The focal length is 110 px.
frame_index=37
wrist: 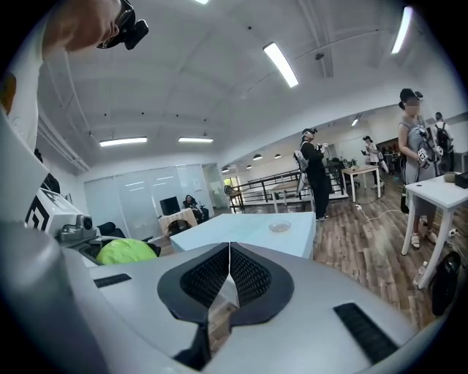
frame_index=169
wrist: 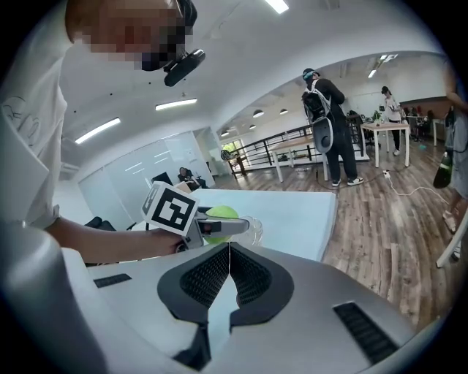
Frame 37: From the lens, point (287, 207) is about 3.1 m away.
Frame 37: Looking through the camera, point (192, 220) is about 3.1 m away.
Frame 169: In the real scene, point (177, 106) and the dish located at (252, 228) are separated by 4.7 m, point to point.
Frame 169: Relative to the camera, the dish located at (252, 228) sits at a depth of 0.3 m.
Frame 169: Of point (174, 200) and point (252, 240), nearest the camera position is point (174, 200).
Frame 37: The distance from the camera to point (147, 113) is 2.2 m.
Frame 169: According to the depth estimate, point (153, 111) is 2.8 m from the camera.
